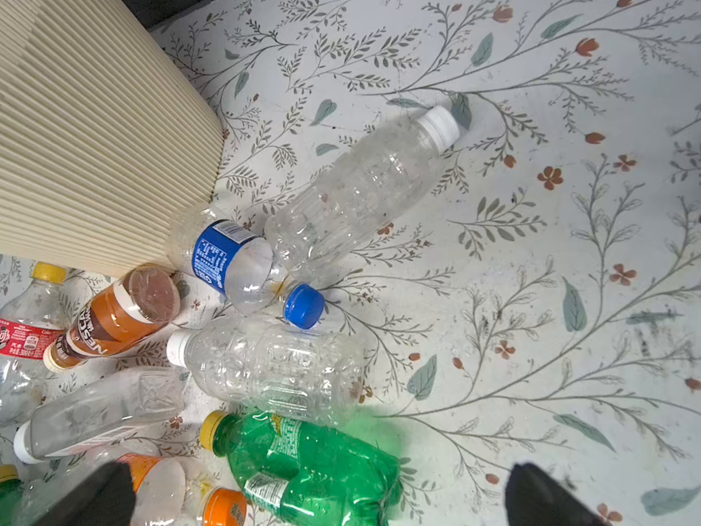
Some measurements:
Give your best guess for how wide the orange-labelled bottle located at [135, 306] is.
2.0 in
Which has more distance from the camera: the green bottle located at [326, 481] or the orange-labelled bottle located at [135, 306]?
The orange-labelled bottle
distance from the green bottle located at [326, 481] to the orange-labelled bottle located at [135, 306]?
8.1 in
